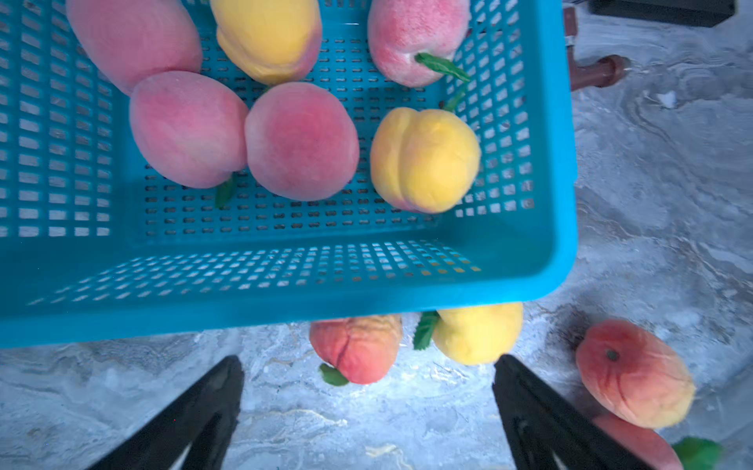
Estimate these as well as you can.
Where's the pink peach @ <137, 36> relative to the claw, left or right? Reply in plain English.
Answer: With the gripper as reference, the pink peach @ <137, 36> sits to the left.
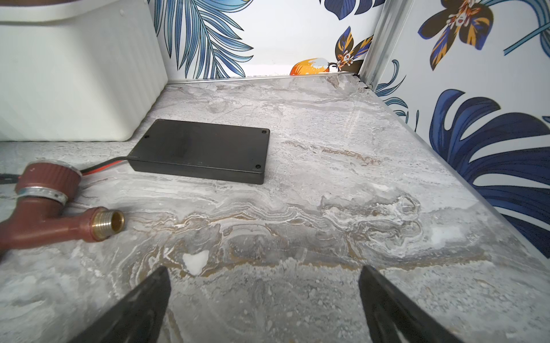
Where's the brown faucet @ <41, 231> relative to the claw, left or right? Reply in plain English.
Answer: With the gripper as reference, the brown faucet @ <41, 231> sits to the left.
